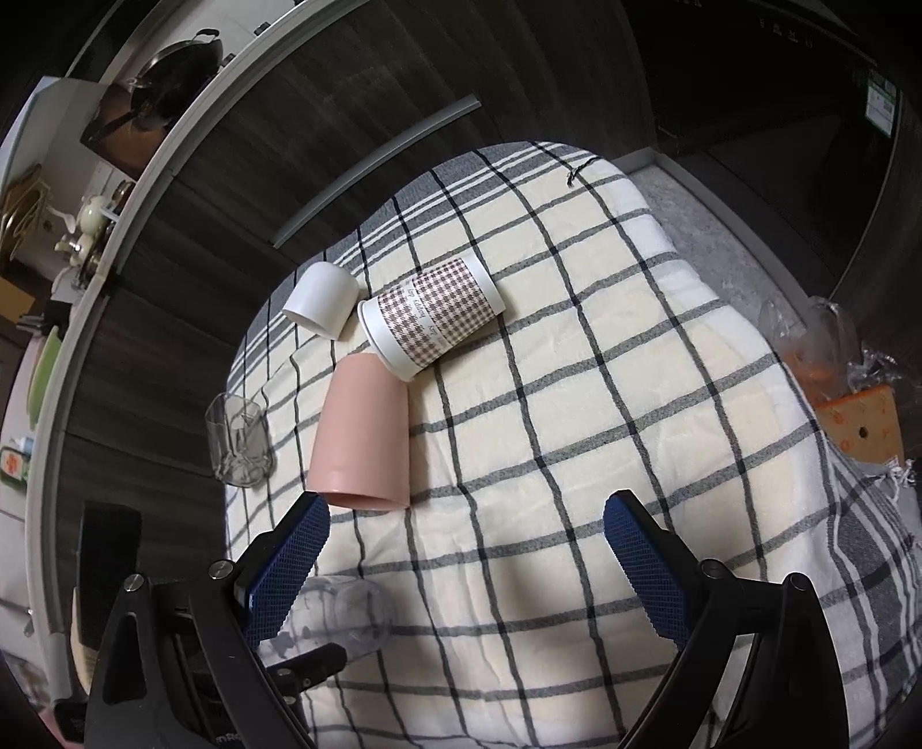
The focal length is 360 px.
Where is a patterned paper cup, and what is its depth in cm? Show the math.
Location: (424, 316)
Edge pixels: (372, 348), (494, 284)
Size in pixels = √((494 − 372)² + (348 − 284)²) = 138 px
Actual size ≈ 9.4 cm
Distance = focal length × actual size ÷ size in pixels = 360 × 9.4 ÷ 138 = 24.5 cm
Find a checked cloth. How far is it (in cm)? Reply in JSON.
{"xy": [612, 375], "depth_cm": 21.6}
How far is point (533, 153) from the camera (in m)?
0.319
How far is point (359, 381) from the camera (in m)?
0.239
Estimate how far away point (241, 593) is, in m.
0.060
